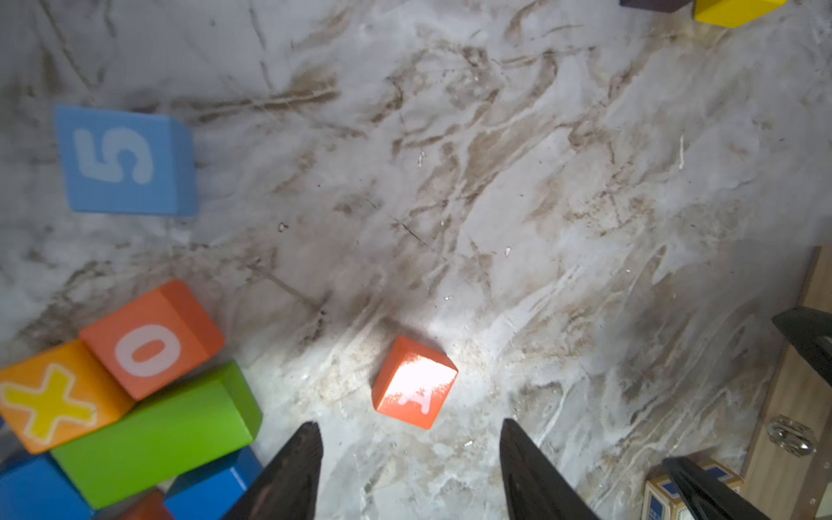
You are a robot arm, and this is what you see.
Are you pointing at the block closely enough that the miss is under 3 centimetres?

yes

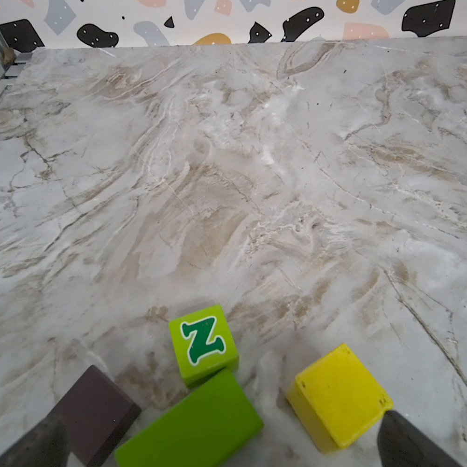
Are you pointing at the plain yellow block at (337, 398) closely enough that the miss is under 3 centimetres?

no

